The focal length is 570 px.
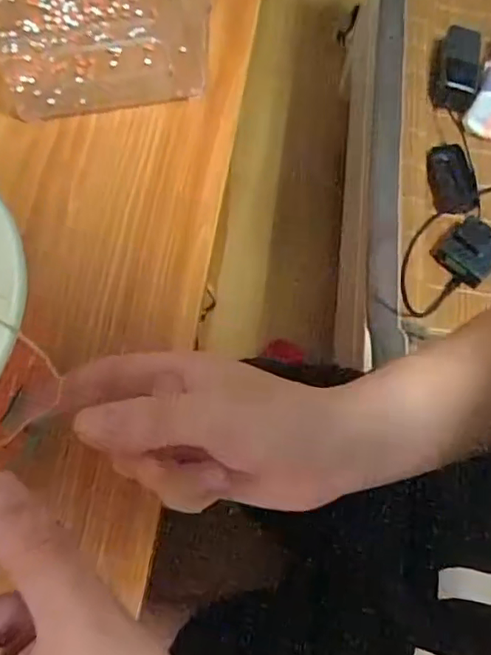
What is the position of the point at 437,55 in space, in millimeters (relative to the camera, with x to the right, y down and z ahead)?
(319, -453, 930)

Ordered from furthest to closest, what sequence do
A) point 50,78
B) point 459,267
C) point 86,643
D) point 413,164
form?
1. point 413,164
2. point 459,267
3. point 50,78
4. point 86,643

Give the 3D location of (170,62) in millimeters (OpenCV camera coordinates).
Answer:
(-61, -215, 450)

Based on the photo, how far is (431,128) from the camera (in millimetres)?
877

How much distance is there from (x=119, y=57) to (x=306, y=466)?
13.98 inches

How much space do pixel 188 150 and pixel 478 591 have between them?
36.2 cm

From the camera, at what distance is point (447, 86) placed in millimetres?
893

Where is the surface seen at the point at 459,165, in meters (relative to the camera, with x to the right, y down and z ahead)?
(0.334, -0.254, 0.878)

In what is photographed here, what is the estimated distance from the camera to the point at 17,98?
16.68 inches

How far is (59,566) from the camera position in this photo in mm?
181

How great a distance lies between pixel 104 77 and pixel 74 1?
0.291 feet

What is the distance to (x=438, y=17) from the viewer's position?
1142 mm

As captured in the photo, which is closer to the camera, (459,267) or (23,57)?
(23,57)

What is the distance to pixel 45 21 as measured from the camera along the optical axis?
45.5 centimetres

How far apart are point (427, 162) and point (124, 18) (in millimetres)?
556

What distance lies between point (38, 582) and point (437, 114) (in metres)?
0.89

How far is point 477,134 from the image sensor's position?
87.6 cm

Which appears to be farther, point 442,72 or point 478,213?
point 442,72

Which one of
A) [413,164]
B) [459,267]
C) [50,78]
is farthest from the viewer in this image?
[413,164]

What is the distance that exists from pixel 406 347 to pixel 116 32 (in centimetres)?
50.7

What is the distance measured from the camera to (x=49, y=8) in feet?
1.51

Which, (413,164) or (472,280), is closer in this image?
(472,280)

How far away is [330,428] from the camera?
0.878ft
